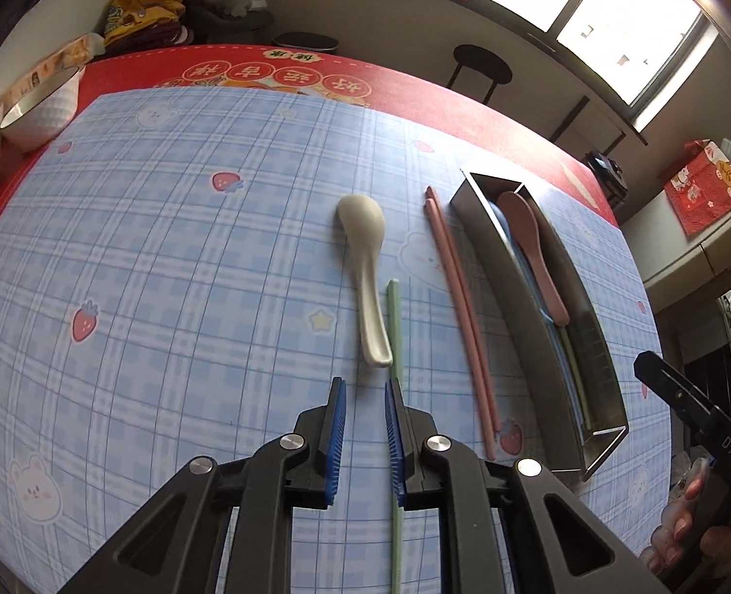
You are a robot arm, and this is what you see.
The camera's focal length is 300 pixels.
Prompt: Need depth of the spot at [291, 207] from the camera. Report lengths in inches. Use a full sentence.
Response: From the viewpoint of this photo, the spot at [291, 207] is 8.8 in away.

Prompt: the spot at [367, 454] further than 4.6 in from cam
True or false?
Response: true

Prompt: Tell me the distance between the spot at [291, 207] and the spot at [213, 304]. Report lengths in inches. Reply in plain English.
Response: Straight-line distance, the spot at [291, 207] to the spot at [213, 304]: 3.9 in.

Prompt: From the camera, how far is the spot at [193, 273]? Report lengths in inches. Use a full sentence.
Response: Measured from the camera, the spot at [193, 273] is 7.0 in away.

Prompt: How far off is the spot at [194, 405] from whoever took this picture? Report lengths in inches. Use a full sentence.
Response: In camera coordinates, the spot at [194, 405] has a depth of 5.7 in.

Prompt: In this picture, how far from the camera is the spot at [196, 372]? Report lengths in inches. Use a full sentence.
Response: The distance from the camera to the spot at [196, 372] is 6.0 in.

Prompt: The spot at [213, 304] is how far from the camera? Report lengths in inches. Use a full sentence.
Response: The range from the camera to the spot at [213, 304] is 6.8 in.

